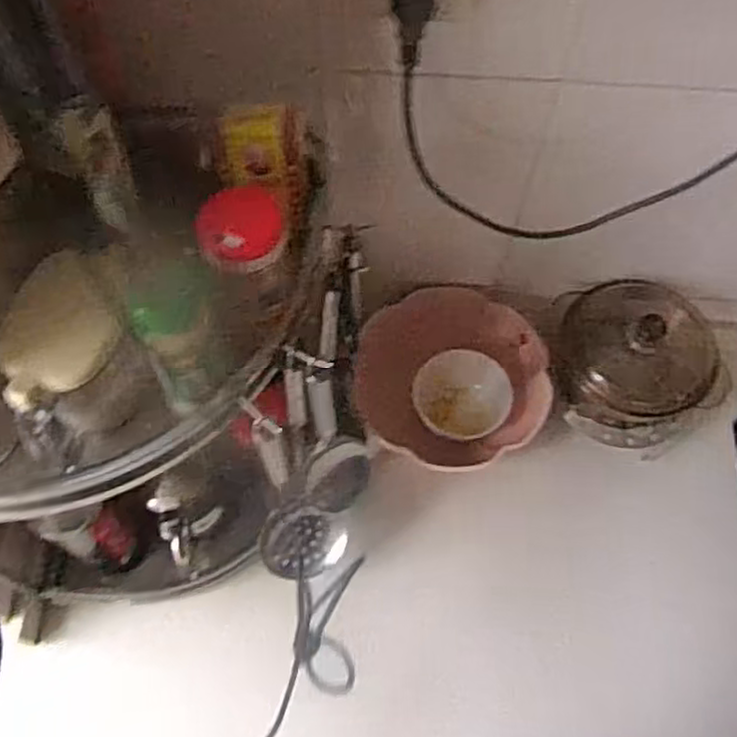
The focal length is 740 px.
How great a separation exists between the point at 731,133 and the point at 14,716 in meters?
0.839

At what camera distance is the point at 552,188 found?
72.7 cm

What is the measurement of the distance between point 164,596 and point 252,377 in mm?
403

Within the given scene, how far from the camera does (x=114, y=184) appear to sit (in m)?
0.454

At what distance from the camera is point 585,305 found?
847 millimetres

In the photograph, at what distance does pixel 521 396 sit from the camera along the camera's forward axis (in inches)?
34.11

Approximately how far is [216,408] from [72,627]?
433 mm

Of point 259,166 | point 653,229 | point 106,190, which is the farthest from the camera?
point 653,229

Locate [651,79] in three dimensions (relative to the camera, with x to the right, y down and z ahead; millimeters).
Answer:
(228, -233, 610)

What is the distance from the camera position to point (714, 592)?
82.7 cm

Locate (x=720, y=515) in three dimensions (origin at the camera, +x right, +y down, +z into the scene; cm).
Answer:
(40.4, 16.9, 85.2)

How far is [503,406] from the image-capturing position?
87.0cm

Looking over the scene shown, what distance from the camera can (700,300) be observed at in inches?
44.42

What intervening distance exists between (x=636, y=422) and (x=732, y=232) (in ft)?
1.986

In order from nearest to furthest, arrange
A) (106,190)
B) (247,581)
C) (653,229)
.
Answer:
1. (106,190)
2. (247,581)
3. (653,229)

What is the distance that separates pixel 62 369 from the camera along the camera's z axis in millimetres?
443

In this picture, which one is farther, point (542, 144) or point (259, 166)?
point (542, 144)

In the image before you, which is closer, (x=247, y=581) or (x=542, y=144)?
(x=542, y=144)

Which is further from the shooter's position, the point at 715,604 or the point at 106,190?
the point at 715,604

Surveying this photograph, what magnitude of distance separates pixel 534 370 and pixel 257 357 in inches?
17.79

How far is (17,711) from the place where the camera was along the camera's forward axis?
2.329 ft

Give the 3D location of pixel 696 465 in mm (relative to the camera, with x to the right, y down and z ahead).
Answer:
(386, 115, 875)

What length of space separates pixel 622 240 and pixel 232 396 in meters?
1.013
